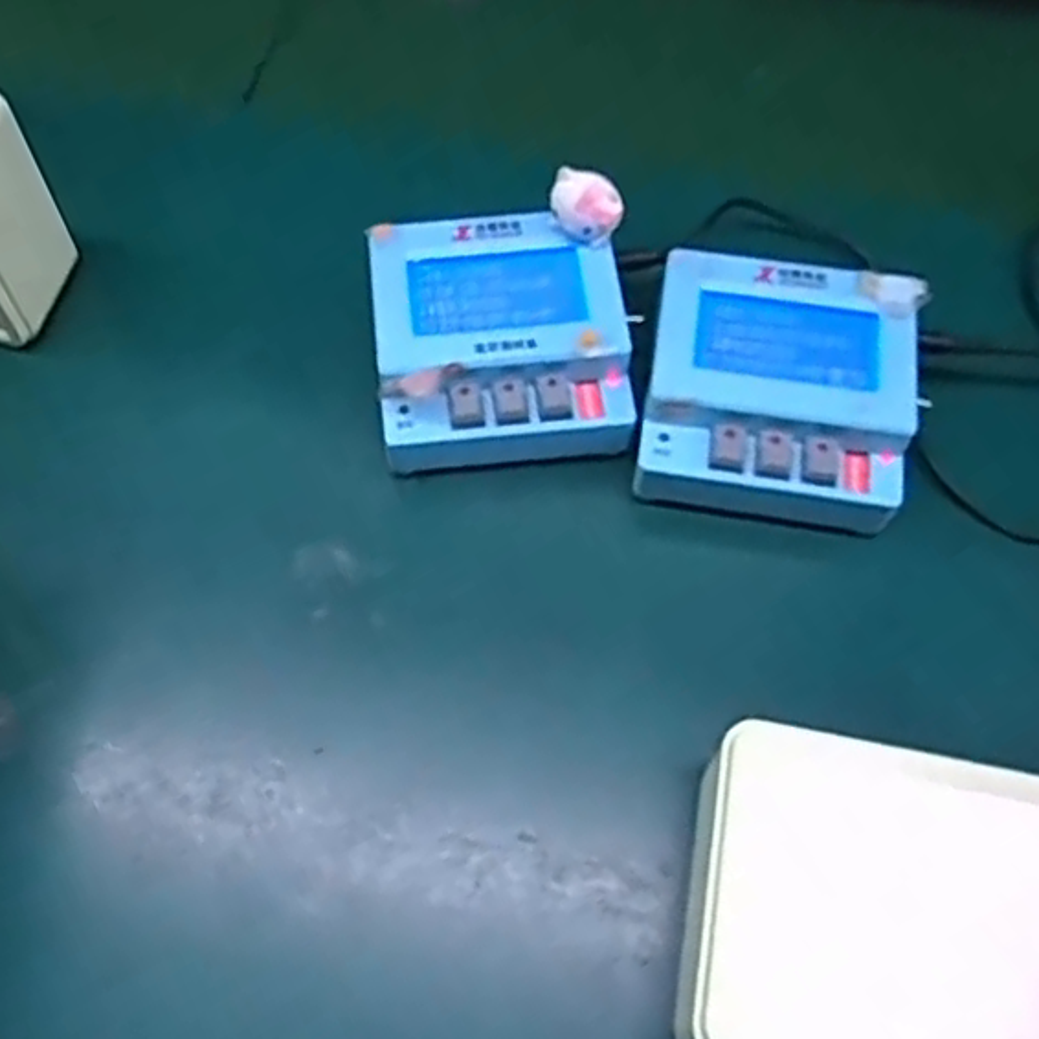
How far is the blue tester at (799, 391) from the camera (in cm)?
43.7
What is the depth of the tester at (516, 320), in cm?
43.8
